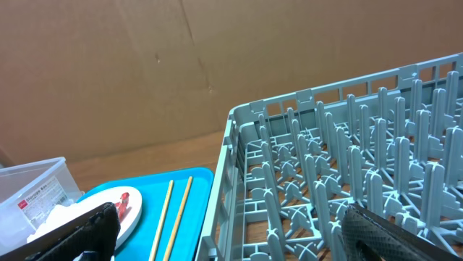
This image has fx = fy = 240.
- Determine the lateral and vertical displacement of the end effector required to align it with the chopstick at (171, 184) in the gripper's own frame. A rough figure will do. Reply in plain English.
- The in-plane displacement from the gripper axis to the chopstick at (171, 184) amounts to 12 centimetres left and 22 centimetres down.
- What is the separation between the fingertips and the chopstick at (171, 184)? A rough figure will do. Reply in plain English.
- The chopstick at (171, 184) lies roughly 39 centimetres from the fingertips.
